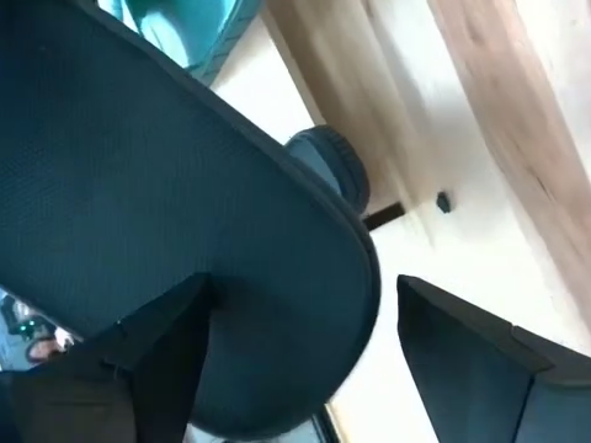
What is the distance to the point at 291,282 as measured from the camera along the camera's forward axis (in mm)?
102

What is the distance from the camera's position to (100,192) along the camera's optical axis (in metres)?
0.113

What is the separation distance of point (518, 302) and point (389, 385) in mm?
192

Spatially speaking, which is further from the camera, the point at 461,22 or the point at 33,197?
the point at 461,22

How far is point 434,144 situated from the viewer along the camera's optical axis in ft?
0.976

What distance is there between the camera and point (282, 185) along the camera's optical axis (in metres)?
0.097

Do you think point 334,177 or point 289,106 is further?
point 289,106

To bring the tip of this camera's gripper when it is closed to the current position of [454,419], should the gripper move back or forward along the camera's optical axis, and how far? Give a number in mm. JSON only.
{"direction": "back", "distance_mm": 32}

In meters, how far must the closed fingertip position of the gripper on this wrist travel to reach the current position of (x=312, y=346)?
0.014

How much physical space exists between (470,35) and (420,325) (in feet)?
0.750

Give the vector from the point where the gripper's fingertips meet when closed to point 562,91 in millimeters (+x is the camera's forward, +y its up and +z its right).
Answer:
(119, 92, 144)

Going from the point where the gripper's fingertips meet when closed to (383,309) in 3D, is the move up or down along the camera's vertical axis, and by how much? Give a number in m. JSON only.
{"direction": "down", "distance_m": 0.067}

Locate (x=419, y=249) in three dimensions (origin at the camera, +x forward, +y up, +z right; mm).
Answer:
(340, -23, 103)

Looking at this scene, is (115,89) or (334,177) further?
(334,177)

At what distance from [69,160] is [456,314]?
10.8 cm

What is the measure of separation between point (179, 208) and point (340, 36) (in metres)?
0.272

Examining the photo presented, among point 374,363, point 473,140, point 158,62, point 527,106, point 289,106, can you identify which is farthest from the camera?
point 374,363

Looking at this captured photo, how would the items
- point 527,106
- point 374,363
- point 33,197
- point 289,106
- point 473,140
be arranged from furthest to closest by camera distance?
point 374,363
point 289,106
point 473,140
point 527,106
point 33,197

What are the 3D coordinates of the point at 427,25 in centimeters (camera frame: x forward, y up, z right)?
(27.1, 13.1, 8.8)

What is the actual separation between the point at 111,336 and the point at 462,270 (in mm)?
296

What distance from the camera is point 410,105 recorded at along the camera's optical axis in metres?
0.300

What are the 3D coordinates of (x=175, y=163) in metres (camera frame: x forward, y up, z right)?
(0.104, 0.016, -0.032)

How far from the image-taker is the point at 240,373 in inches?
4.30

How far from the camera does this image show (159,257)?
0.113 meters

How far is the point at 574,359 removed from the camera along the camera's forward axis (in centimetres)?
6.3

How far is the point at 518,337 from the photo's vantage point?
2.76 inches

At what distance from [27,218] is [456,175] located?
26.5 centimetres
